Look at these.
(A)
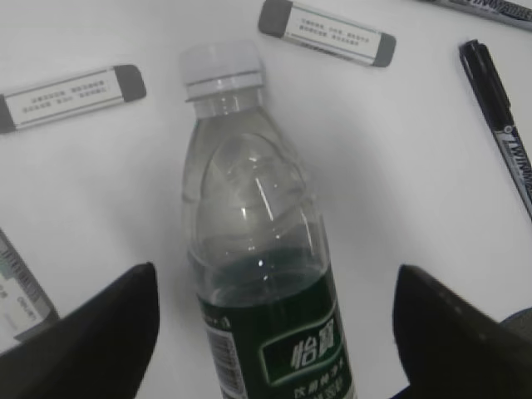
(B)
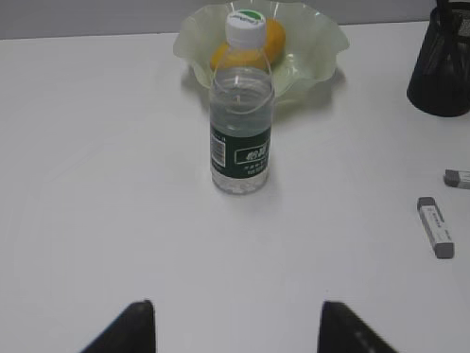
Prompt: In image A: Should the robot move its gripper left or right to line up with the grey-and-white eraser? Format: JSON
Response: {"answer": "left"}

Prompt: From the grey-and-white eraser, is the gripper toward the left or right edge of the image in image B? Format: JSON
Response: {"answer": "left"}

